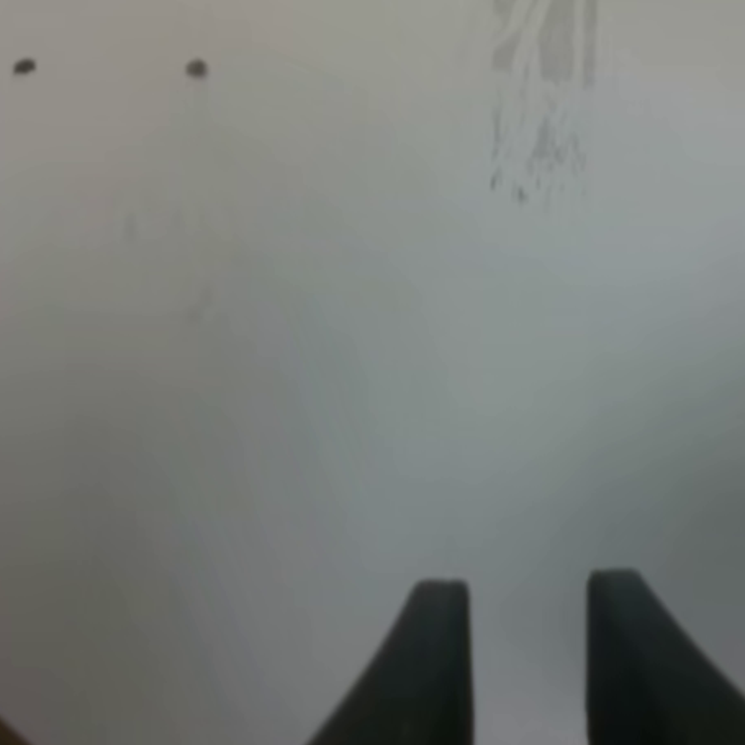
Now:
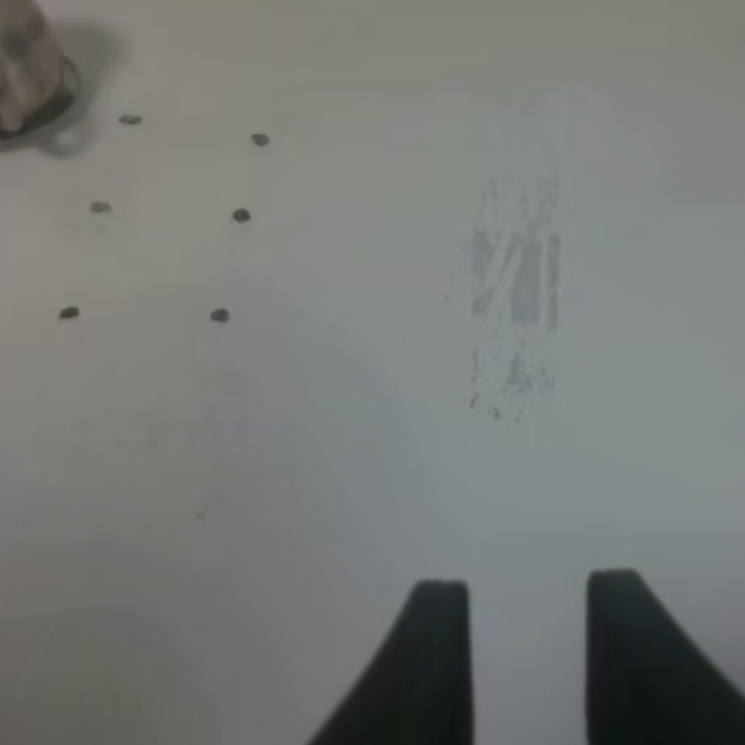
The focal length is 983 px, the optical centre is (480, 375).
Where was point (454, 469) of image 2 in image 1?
[471, 262]
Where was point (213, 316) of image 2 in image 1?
[188, 69]
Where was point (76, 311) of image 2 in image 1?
[32, 65]
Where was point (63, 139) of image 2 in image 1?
out of view
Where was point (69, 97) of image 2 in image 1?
out of view
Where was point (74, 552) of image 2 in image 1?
[53, 356]
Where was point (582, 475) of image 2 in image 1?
[616, 270]
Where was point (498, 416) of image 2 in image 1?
[522, 198]
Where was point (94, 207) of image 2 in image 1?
out of view
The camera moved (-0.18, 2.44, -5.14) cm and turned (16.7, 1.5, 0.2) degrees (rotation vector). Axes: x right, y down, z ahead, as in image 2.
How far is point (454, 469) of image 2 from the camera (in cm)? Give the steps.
In image 1: (471, 262)
Lens distortion: small
With the camera's turn undone = (471, 262) rotated by (-16.7, -1.5, -0.2) degrees = (445, 551)
Shift in y = 551 − 469 = 82 px
Pixels from centre = 551 − 375 = 176 px
Depth = (focal length × move down − pixels from centre × move ahead) ÷ shift = (983 × 2.44 − 176 × (-5.14)) ÷ 82 = (2398.52 − (-904.64)) ÷ 82 = 3303.16 ÷ 82 = 40.3 cm
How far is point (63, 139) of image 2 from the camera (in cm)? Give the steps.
In image 1: out of view, so can't triangulate
Estimated depth ≈ 53.4 cm
